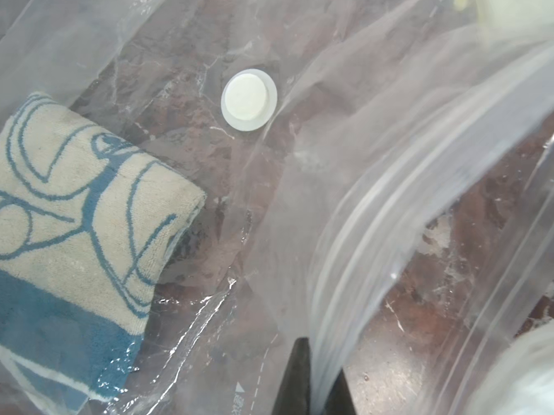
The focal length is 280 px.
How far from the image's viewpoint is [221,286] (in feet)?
0.860

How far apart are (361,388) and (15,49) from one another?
0.467 m

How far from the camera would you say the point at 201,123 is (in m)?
0.280

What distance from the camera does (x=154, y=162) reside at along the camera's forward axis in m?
0.257

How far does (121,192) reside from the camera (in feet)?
0.794

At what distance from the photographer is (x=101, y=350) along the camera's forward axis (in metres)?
0.243

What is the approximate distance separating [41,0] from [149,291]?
0.326m

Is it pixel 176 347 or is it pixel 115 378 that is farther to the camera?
pixel 176 347

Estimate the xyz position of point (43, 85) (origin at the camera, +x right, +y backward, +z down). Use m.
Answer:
(-0.237, -0.317, -0.119)

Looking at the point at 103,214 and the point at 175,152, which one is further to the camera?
the point at 175,152

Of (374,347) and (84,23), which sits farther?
(84,23)

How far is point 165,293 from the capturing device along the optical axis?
27.2cm

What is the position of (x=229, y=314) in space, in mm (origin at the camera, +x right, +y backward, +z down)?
(-40, -259, 88)

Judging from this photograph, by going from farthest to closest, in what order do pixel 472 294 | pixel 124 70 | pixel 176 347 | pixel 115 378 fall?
pixel 124 70 → pixel 176 347 → pixel 115 378 → pixel 472 294

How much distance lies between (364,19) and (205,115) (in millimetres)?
179

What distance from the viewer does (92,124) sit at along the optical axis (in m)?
0.273

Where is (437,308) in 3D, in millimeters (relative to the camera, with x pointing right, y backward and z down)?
(137, -223, 81)

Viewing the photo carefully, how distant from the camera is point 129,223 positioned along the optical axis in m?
0.237

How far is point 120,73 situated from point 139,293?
0.684ft

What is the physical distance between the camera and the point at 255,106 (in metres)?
0.271

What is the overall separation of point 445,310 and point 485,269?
0.048 metres

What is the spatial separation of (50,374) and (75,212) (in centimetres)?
12.3

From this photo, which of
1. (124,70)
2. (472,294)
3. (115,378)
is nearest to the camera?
(472,294)
